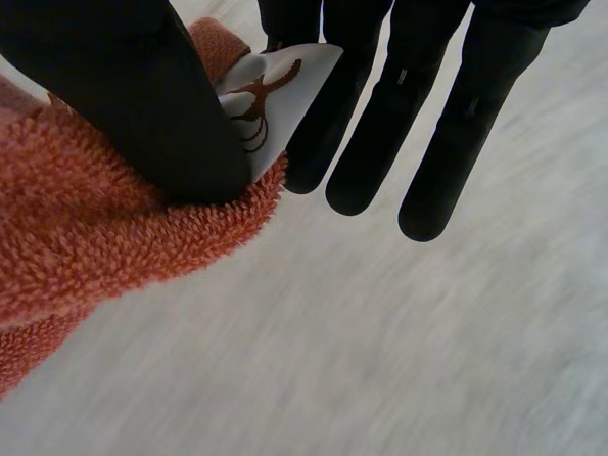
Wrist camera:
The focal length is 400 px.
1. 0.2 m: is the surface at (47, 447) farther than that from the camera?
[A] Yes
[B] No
[A]
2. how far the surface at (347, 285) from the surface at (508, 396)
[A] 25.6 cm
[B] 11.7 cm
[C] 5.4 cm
[A]
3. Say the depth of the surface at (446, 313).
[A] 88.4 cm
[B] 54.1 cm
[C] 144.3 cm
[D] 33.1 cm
[B]
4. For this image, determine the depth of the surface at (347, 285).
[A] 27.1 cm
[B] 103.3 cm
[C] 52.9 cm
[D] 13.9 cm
[C]
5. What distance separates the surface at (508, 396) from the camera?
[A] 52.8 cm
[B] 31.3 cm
[A]
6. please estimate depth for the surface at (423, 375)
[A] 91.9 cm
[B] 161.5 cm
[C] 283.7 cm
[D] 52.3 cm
[D]
